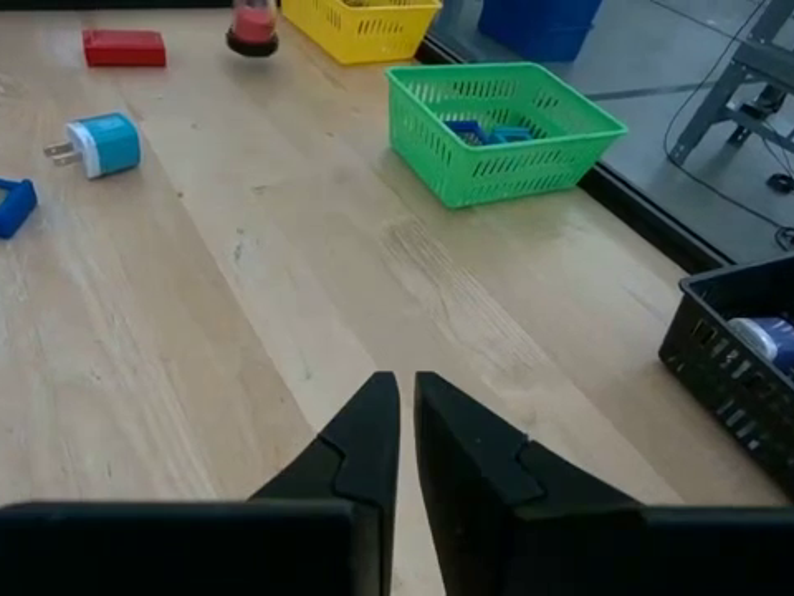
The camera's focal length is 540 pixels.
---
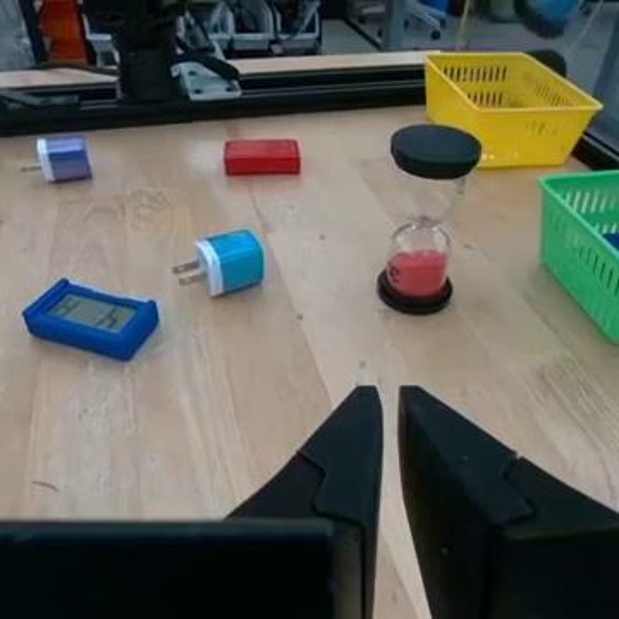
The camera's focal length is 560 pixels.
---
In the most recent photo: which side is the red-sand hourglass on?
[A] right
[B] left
[A]
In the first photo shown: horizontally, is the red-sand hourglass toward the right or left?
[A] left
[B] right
[A]
